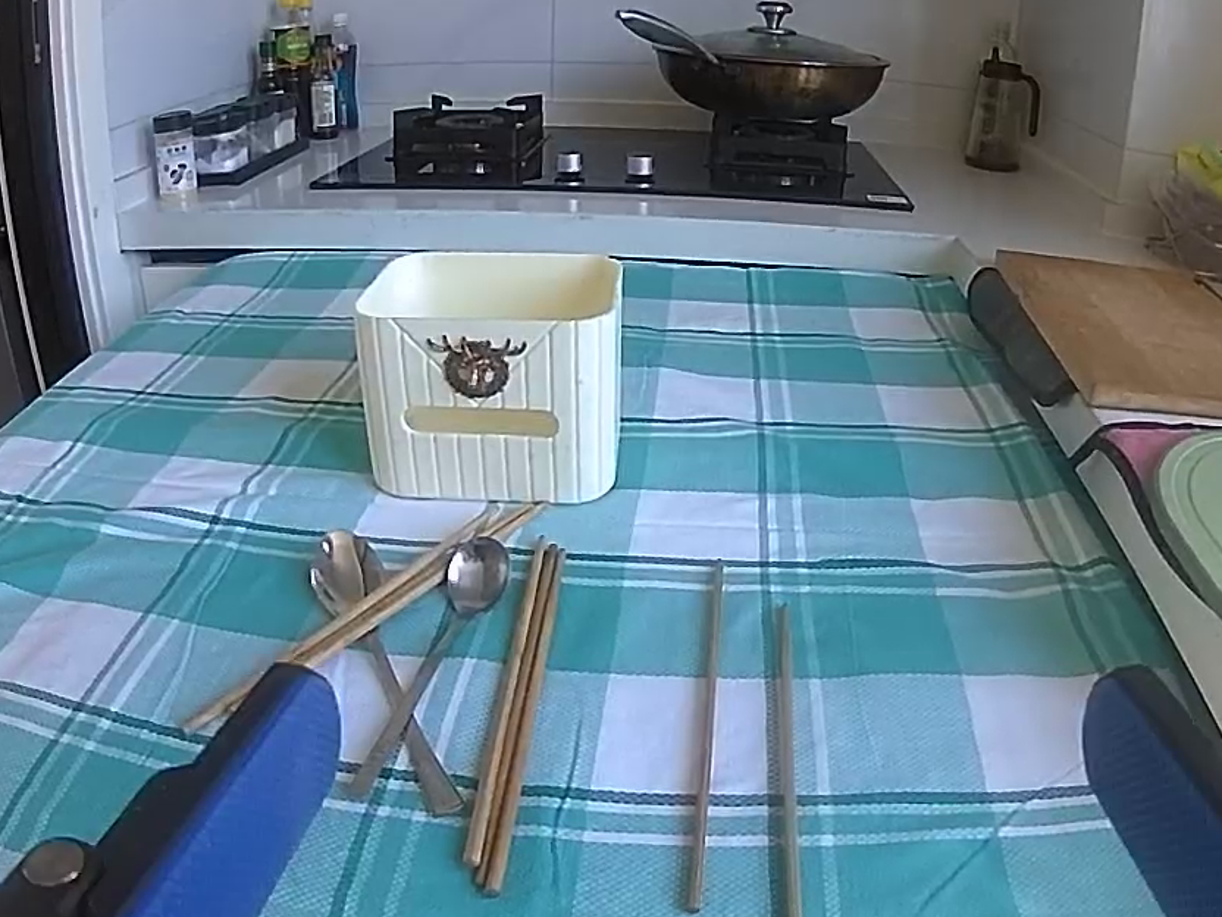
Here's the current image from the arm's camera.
Gust hitting the wooden cutting board at [1143, 335] on its outward-facing side: would it move right or left in the photo?
left
Which side should I shove the wooden cutting board at [1143, 335] from, right or left, so it slides out of the frame across the closer side edge?
left
